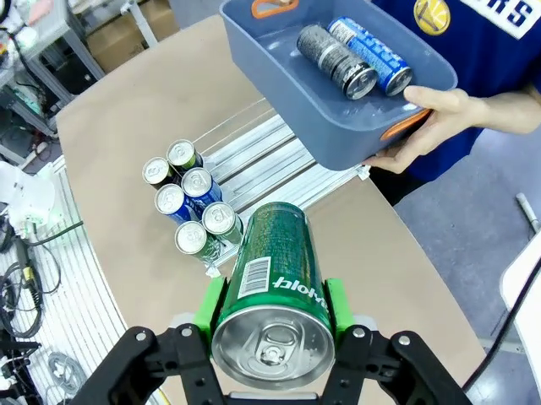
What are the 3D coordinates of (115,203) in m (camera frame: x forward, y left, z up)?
(0.642, 0.359, 0.013)

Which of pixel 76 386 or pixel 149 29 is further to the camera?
pixel 149 29

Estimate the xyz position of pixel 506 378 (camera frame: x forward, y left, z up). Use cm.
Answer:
(114.6, -134.0, -96.1)

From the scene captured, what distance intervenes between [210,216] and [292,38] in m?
0.305

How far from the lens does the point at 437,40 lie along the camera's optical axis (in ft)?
1.152

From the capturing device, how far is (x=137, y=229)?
2.034 ft

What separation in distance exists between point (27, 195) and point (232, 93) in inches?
26.29

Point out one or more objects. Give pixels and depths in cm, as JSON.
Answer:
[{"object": "black can", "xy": [338, 59], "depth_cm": 34.1}, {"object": "blue can", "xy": [372, 55], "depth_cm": 34.7}]

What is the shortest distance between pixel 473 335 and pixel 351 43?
1.970 ft

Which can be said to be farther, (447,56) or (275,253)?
(447,56)

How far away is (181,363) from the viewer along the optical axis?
0.087m

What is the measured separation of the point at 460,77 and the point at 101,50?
1.953 m

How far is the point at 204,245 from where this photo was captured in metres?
0.460

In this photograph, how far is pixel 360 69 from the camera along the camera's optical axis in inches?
13.03

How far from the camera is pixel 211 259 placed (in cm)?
54.8

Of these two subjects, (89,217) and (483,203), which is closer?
(89,217)

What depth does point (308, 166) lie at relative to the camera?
0.624 meters

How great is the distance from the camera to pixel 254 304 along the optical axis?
0.105 m
